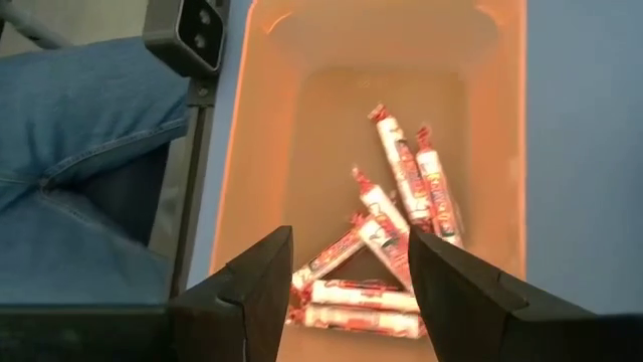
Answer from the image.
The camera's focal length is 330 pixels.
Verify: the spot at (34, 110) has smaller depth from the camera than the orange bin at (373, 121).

no

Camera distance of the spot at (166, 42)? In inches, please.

Roughly 7.6 in.

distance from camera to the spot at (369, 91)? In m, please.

0.211 m or so.

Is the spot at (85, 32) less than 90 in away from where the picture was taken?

yes

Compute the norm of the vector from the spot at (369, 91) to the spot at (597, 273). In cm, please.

Around 16.2 cm.

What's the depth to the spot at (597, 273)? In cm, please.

17.0 cm from the camera.

